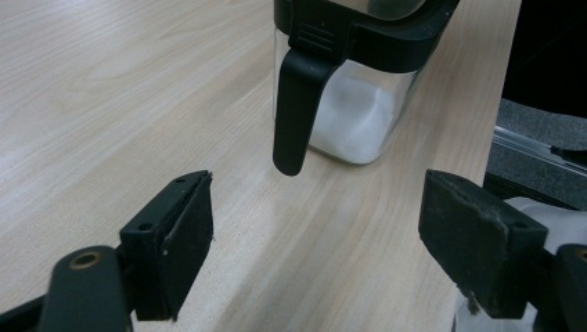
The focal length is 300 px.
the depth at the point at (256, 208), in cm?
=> It's 16.0cm away.
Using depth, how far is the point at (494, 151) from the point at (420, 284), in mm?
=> Roughly 1044mm.
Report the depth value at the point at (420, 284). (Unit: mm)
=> It's about 140mm away.
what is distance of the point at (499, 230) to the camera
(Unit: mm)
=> 66mm.
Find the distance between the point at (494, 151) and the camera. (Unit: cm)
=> It's roughly 98.5cm from the lens.
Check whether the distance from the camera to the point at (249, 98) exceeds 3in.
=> yes
